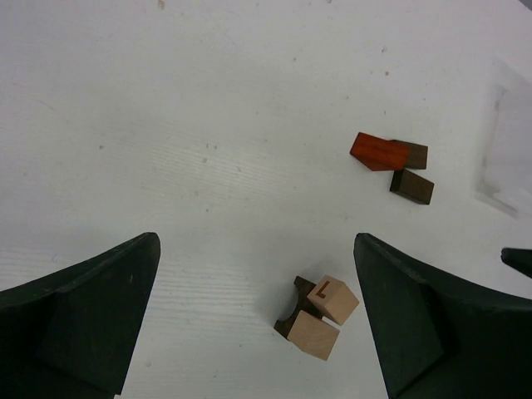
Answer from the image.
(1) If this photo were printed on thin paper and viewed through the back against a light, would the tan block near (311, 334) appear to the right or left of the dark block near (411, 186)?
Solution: right
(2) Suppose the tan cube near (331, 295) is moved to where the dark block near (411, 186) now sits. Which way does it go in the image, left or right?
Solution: right
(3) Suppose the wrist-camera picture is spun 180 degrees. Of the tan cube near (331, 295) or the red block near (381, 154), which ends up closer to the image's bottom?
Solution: the red block
